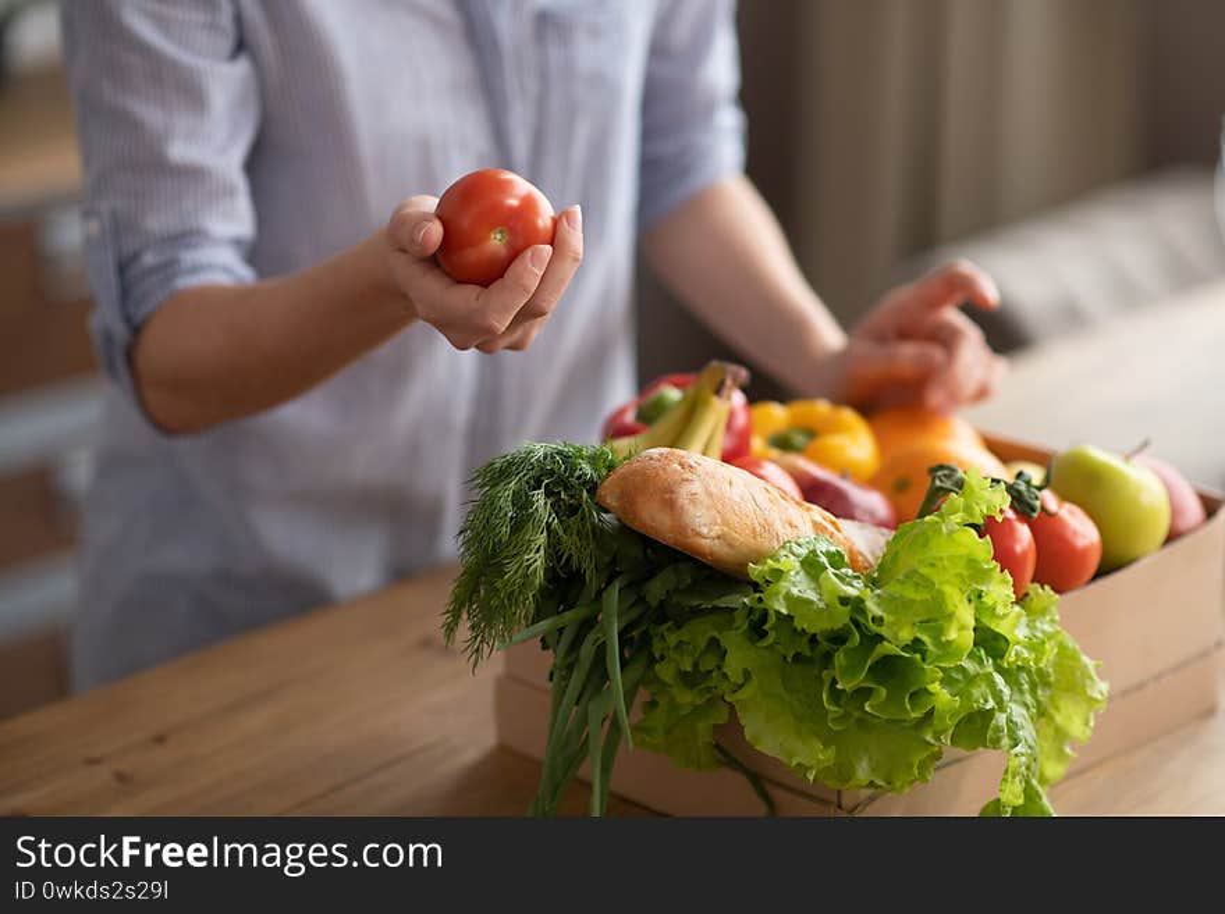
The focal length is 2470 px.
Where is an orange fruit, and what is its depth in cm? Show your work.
Location: (916, 463)
Edges: (873, 487), (986, 448)
Size in the image = sqrt((986 - 873)^2 + (487 - 448)^2) = 120 px
True size ≈ 7.8 cm
Distance = focal length * true size / size in the image = 2470 * 7.8 / 120 = 160.6 cm
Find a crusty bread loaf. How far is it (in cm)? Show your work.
Location: (713, 509)
Edges: (604, 482), (866, 559)
Size in the image = sqrt((866 - 604)^2 + (559 - 482)^2) = 273 px
True size ≈ 14.7 cm
Distance = focal length * true size / size in the image = 2470 * 14.7 / 273 = 133.0 cm
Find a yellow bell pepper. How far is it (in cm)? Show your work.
Location: (816, 434)
Edges: (749, 415), (879, 454)
Size in the image = sqrt((879 - 749)^2 + (454 - 415)^2) = 136 px
True size ≈ 9.3 cm
Distance = focal length * true size / size in the image = 2470 * 9.3 / 136 = 168.9 cm
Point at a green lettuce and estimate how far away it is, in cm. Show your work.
Location: (873, 661)
Edges: (652, 653), (1094, 669)
Size in the image = sqrt((1094 - 652)^2 + (669 - 653)^2) = 442 px
True size ≈ 23.7 cm
Distance = focal length * true size / size in the image = 2470 * 23.7 / 442 = 132.4 cm
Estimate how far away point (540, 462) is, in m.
1.368
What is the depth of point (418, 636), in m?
1.739
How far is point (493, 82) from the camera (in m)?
1.844
